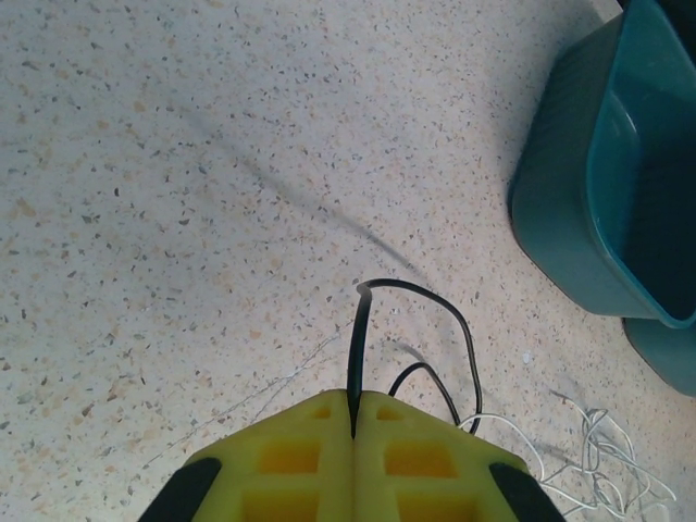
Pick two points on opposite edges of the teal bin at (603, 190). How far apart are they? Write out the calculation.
Actual span ~ 21.9 cm
Opposite edges: (602, 26), (602, 313)
Apparent span = 313 - 26 = 287 px
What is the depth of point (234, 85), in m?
0.206
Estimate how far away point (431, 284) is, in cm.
25.7
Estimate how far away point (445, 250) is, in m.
0.267
